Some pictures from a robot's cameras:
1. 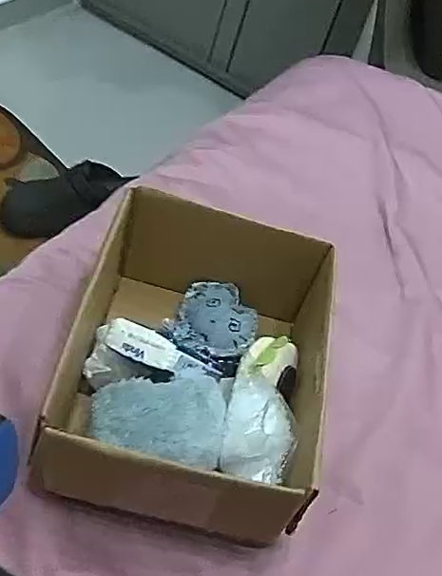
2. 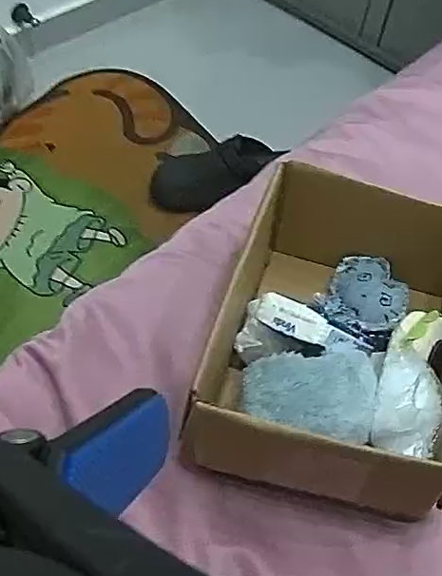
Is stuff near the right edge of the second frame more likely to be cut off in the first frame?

no

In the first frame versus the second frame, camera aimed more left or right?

right

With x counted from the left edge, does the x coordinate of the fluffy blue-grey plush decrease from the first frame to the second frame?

no

